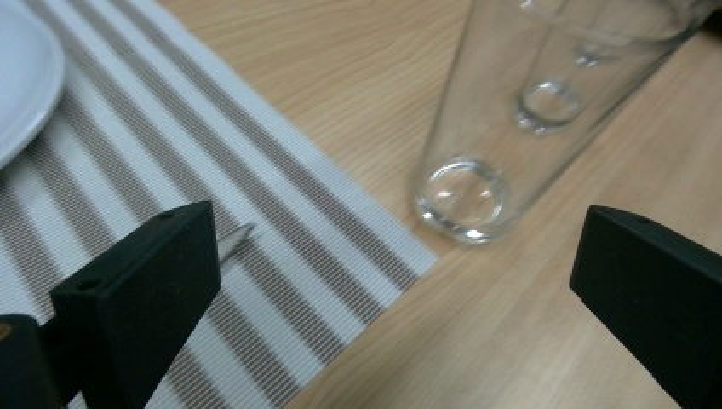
- Which is closest to the camera between the spot at pixel <269, 360> and the spot at pixel <235, 251>? Use a full sentence.
- For the spot at pixel <269, 360> versus the spot at pixel <235, 251>, closer to the camera is the spot at pixel <269, 360>.
- Determine whether the spot at pixel <465, 264> is positioned farther from the camera than the spot at pixel <240, 328>. True or false?
- True.
- Work out how far the spot at pixel <552, 218> is from the camera's viewpoint. Use a full sentence.
- The distance from the camera to the spot at pixel <552, 218> comes out to 199mm.
- Give an estimate of the distance between the spot at pixel <240, 328> and the spot at pixel <552, 218>. Use a full sentence.
- The spot at pixel <240, 328> and the spot at pixel <552, 218> are 165mm apart.
- Report the point-to-point distance between the spot at pixel <465, 264> and the spot at pixel <269, 360>. Use a full sentence.
- A straight line from the spot at pixel <465, 264> to the spot at pixel <269, 360> would be 97mm long.
- From the camera, how far is the spot at pixel <612, 196>? Use a full sentence.
- The z-distance from the camera to the spot at pixel <612, 196> is 213mm.
